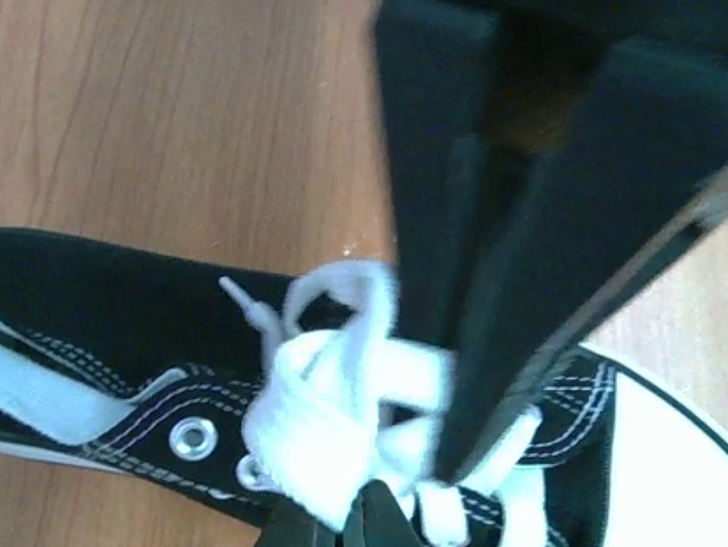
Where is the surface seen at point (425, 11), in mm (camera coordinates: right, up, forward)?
(8, 35, 93)

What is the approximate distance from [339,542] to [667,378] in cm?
18.9

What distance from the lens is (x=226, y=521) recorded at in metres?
0.204

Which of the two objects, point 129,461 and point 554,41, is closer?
point 554,41

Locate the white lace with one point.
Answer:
(339,415)

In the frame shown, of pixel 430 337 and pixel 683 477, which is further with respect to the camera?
pixel 683 477

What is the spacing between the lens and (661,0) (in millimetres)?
78

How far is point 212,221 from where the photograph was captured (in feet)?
0.777

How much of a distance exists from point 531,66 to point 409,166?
24mm

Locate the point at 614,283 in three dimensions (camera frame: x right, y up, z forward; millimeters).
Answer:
(33, -1, 92)

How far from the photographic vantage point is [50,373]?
0.570 ft

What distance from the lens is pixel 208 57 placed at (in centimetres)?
26.0

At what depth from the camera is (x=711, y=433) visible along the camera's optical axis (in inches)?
7.60

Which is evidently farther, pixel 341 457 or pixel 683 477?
pixel 683 477

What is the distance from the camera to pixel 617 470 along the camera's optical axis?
7.07 inches

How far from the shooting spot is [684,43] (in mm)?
78

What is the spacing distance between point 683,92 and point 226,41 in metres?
0.217

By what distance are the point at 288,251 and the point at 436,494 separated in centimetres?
10.6
